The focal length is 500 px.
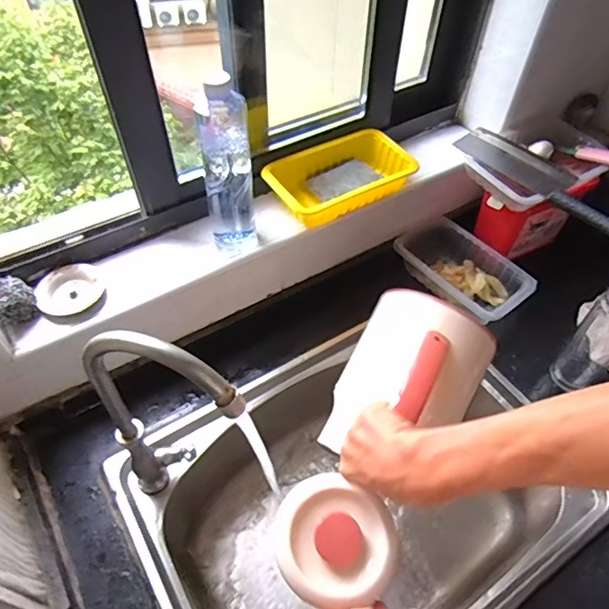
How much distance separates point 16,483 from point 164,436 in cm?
17.6

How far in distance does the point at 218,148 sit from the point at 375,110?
306 mm

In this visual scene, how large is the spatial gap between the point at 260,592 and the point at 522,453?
1.740 ft

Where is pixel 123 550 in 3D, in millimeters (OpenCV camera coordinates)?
(-215, 291, 598)

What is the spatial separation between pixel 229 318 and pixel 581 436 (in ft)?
1.740

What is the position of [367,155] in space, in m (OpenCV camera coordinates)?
(0.101, -0.237, 0.806)

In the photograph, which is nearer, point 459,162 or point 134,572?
point 134,572

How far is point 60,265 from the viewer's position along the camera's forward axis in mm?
653

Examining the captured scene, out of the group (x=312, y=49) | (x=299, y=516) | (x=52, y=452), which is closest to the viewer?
(x=299, y=516)

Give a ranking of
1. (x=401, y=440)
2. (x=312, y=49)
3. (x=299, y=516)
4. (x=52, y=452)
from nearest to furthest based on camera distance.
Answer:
(x=401, y=440)
(x=299, y=516)
(x=52, y=452)
(x=312, y=49)

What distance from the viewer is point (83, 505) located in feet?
2.074

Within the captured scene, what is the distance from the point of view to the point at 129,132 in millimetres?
594

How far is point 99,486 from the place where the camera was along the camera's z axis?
64.5cm

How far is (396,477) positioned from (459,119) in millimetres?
695

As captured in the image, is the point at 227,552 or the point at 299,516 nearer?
the point at 299,516

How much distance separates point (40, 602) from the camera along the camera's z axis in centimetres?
50.7

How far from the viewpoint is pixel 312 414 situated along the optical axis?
89.3 centimetres

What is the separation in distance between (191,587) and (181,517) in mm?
93

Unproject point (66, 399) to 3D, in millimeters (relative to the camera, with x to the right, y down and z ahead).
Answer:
(-315, 126, 669)

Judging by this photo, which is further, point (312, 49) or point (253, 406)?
point (312, 49)

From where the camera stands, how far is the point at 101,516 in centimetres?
62.2

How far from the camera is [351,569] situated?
1.622 feet

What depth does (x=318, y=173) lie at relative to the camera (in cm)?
78.8
